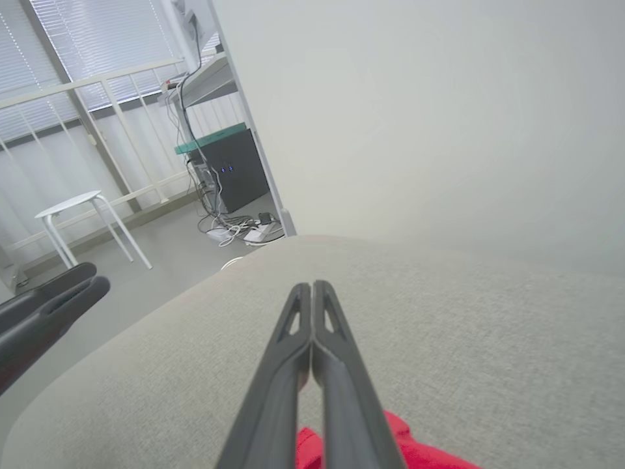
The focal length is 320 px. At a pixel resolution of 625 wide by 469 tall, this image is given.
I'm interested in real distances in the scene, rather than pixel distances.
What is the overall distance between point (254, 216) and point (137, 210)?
1.44 m

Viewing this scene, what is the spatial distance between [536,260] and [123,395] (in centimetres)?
69.3

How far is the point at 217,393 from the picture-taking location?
26.4 cm

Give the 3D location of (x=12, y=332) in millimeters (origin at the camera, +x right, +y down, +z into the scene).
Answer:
(-134, 43, 132)

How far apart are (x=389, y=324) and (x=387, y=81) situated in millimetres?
560

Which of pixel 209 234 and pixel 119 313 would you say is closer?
pixel 119 313

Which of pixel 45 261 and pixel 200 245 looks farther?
pixel 45 261

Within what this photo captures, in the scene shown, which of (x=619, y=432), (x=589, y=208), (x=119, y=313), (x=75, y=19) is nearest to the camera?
(x=619, y=432)

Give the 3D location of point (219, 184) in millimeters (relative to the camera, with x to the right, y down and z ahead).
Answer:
(-579, -302, 1973)

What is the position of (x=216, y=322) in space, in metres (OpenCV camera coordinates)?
(-0.117, 0.106, 0.376)

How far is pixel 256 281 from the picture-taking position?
45.7cm

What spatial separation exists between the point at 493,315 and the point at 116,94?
10.736 feet

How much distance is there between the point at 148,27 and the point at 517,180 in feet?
10.78

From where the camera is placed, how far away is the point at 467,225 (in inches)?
26.87

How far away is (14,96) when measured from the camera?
2.34 m

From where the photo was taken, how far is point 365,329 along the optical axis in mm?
283

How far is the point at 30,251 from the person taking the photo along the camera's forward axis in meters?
2.46

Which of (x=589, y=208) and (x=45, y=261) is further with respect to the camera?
(x=45, y=261)

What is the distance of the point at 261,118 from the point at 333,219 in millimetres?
382

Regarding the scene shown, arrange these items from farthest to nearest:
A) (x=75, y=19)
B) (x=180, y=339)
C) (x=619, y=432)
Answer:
(x=75, y=19)
(x=180, y=339)
(x=619, y=432)

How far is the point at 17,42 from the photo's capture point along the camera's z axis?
7.633 feet

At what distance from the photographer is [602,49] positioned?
43.5 centimetres

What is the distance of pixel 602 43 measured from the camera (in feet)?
1.42
